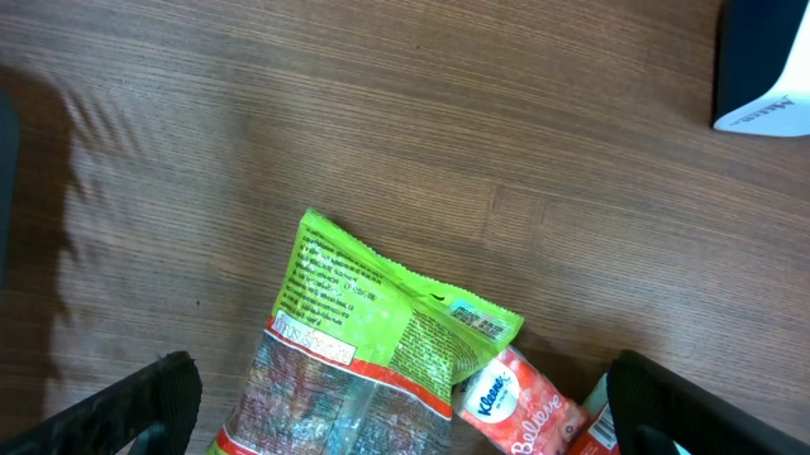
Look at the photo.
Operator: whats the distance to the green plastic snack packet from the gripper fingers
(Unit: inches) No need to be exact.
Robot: Estimated at 5 inches.
